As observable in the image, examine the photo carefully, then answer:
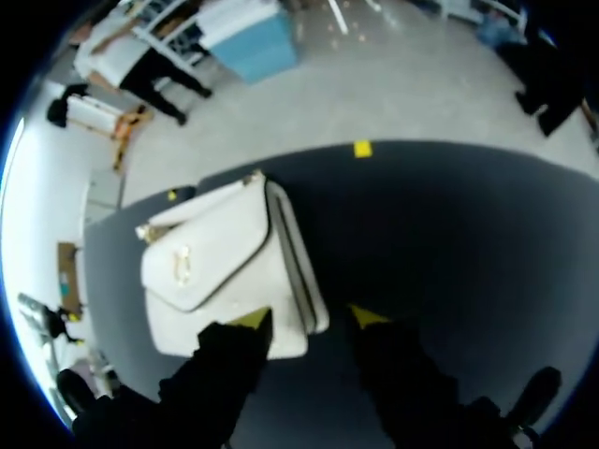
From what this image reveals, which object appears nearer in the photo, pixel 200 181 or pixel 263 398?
pixel 263 398

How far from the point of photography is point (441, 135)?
31.86 inches

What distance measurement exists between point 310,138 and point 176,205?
0.944 metres

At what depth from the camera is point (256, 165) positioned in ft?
0.668

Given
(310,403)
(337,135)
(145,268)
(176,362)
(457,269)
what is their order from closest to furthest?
(457,269), (310,403), (145,268), (176,362), (337,135)

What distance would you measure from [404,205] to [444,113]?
118.2 centimetres

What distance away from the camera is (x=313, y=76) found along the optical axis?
1102 mm

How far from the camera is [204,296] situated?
14.5cm

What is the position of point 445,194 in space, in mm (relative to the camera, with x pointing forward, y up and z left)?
(144, 34, -122)

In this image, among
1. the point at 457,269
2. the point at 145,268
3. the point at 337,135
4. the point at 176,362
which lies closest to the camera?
the point at 457,269

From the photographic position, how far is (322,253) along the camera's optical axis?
0.173 metres

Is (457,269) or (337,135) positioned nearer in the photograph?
(457,269)

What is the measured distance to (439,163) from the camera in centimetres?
14.7

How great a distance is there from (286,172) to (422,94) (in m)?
1.267

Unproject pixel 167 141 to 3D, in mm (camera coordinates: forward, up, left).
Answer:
(1513, 934, 1453)

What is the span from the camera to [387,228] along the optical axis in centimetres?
15.8

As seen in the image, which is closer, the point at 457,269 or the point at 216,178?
the point at 457,269

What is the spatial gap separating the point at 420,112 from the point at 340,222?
114.5cm

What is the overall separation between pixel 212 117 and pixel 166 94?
182.6 centimetres

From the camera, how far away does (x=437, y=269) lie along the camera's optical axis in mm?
141

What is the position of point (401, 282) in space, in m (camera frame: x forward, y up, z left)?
(0.150, -0.041, -0.078)

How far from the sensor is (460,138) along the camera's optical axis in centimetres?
76.9

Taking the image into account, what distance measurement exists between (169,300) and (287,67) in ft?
5.694
